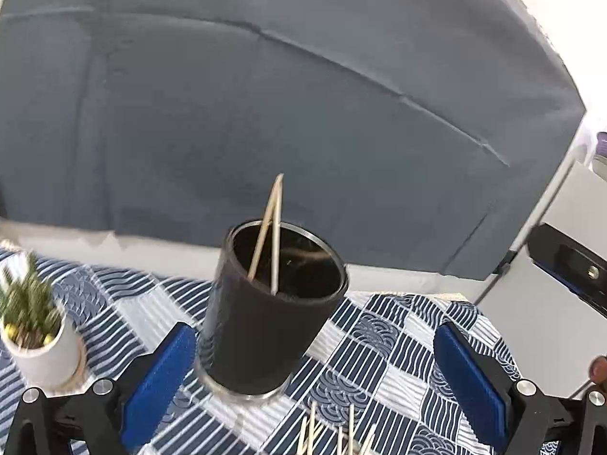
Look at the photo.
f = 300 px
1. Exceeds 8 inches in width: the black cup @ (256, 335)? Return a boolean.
False
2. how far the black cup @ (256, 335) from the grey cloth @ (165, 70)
11.6 inches
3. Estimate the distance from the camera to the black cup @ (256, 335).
8.5 inches
